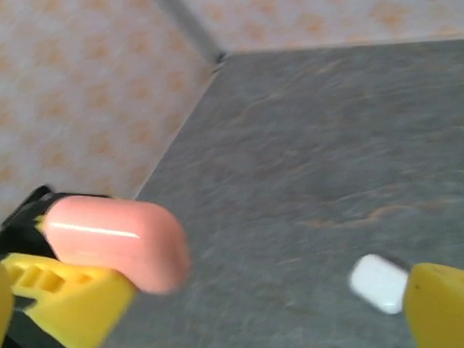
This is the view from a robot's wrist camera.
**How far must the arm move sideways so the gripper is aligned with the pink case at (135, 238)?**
Something like 3 cm to the left.

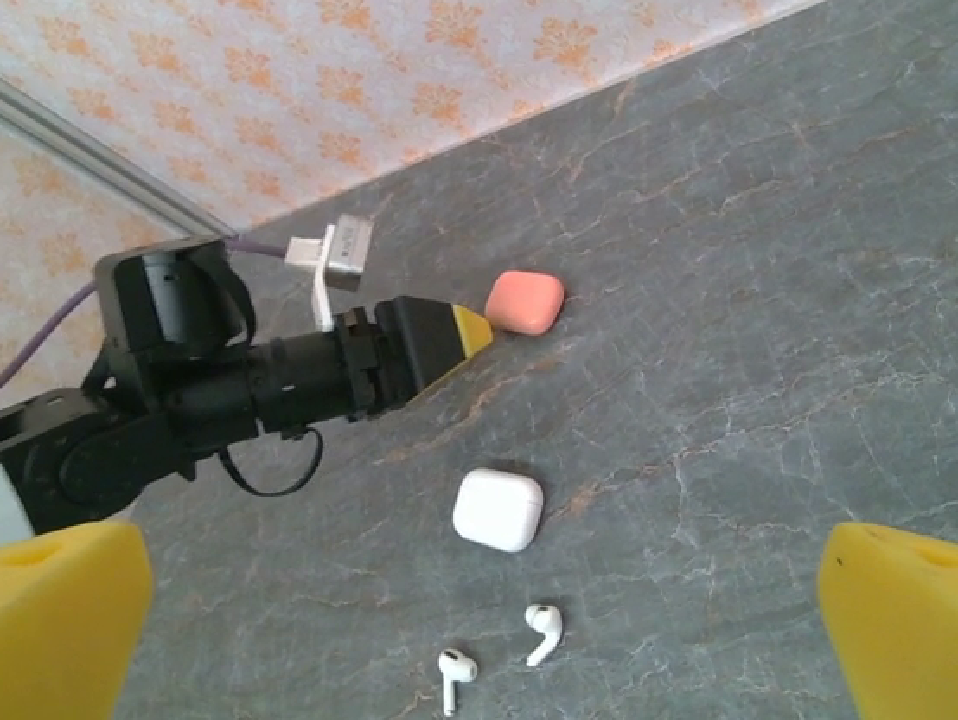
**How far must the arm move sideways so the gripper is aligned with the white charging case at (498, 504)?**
Something like 1 cm to the right.

